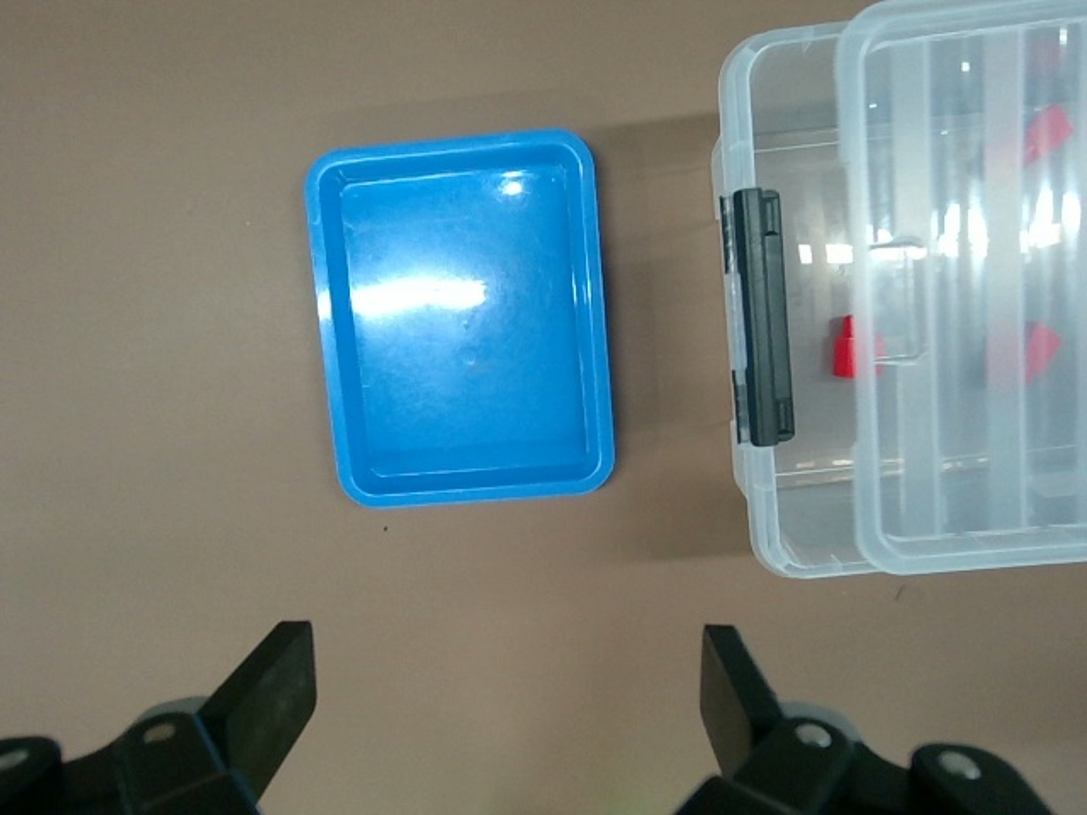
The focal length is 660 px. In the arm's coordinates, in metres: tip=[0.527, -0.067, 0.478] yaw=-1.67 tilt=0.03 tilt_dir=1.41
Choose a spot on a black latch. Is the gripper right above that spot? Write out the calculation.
Black latch: at (765, 399)
Where the gripper would land: (553, 435)
Gap right in the picture ≈ 0.153 m
Gap up in the picture ≈ 0.044 m
Picture right, in the arm's axes = (cos(yaw), sin(yaw)) = (cos(-1.67), sin(-1.67)) = (-0.099, -0.995)
Picture up, in the arm's axes = (-sin(yaw), cos(yaw)) = (0.995, -0.099)
Move = gap right · picture right + gap up · picture up = 0.153 · (-0.099, -0.995) + 0.044 · (0.995, -0.099) = (0.029, -0.157) m
Goal = tip + move = (0.527, -0.067) + (0.029, -0.157) = (0.556, -0.224) m
Distance to move = √(0.029² + (-0.157)²) = 0.160 m
Lined up (within 0.02 m)? 0.160 ≥ 0.02, so no
